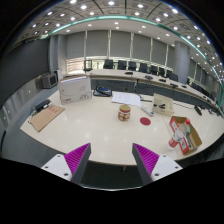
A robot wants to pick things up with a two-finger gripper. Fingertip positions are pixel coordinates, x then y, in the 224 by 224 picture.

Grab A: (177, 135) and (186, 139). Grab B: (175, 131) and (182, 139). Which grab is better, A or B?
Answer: B

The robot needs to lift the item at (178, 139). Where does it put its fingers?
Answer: [[172, 132], [181, 141]]

